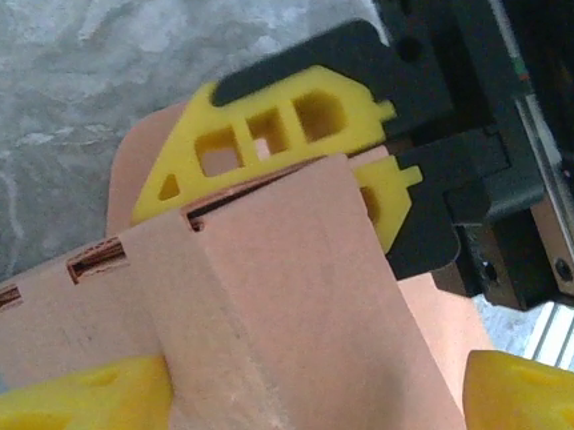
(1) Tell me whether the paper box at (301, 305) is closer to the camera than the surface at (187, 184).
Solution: yep
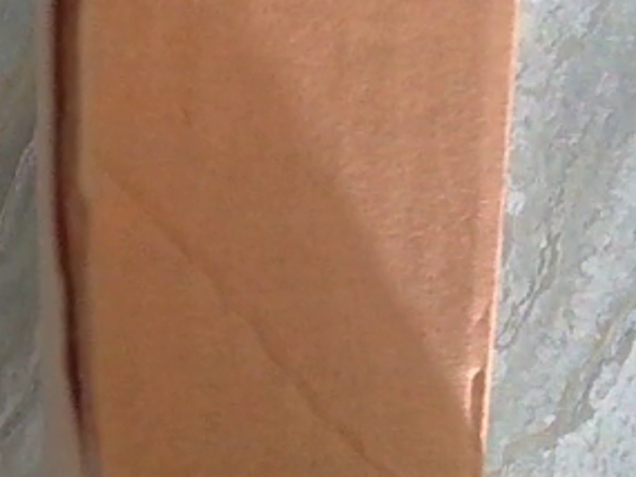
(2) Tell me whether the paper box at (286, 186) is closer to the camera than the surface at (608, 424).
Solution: yep
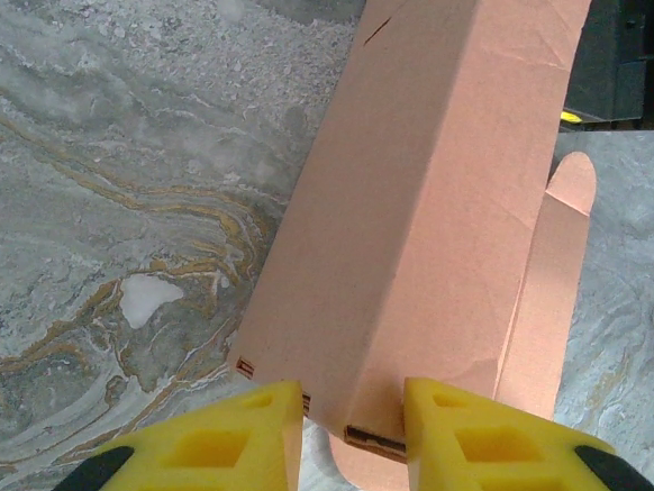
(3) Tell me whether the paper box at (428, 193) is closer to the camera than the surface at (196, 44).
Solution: yep
